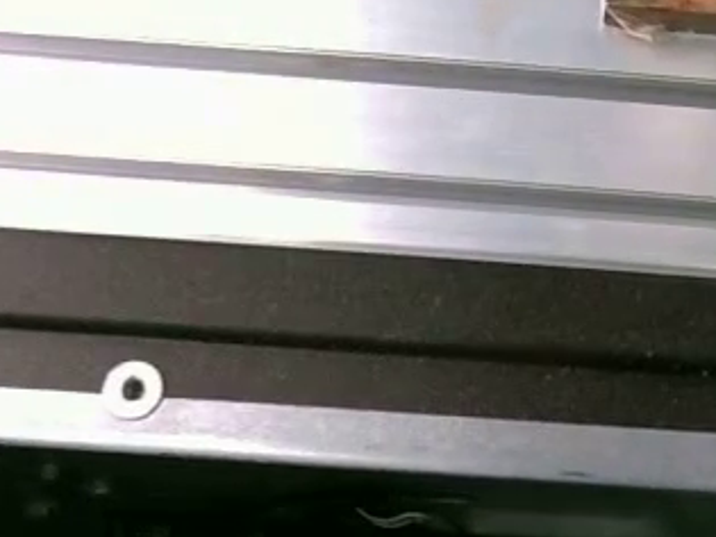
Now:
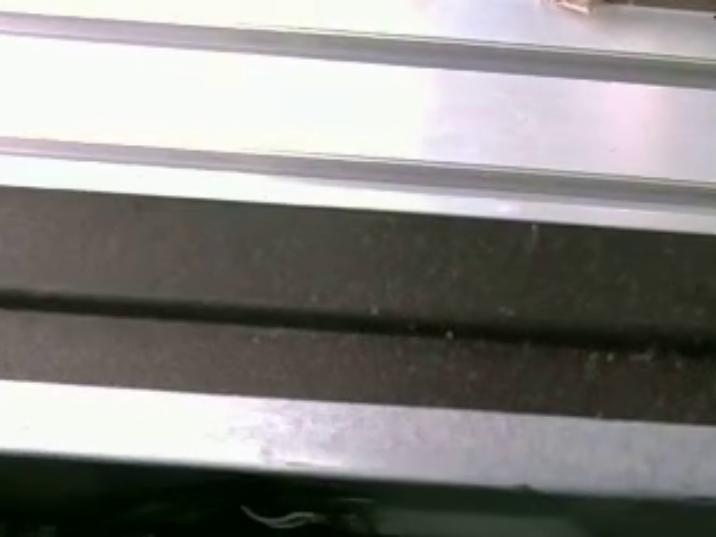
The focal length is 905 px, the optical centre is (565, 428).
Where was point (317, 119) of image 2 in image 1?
[396, 141]
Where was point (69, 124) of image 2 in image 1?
[162, 145]
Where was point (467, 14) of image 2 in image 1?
[536, 41]
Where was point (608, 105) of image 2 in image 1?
[670, 128]
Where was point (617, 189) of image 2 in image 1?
[680, 208]
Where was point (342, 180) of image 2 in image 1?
[421, 199]
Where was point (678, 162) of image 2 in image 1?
out of view
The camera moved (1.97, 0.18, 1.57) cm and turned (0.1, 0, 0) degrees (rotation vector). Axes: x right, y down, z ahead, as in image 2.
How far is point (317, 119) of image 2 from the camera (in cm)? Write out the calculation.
Match in image 1: (396, 141)
Lens distortion: small
Without the rotation = (396, 141) rotated by (-0.1, 0, 0) degrees = (396, 143)
Parallax in x = 396 - 317 = 79 px
Pixels from centre = 396 - 565 = -169 px
Depth = (focal length * move right - pixels from centre * move ahead) / parallax = (905 * 1.97 - (-169) * 1.57) / 79 = (1782.85 - (-265.33)) / 79 = 2048.18 / 79 = 25.9 cm
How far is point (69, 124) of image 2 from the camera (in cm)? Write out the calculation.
Match in image 1: (162, 145)
Lens distortion: too large to triangulate
Depth by eye ~ 25.2 cm
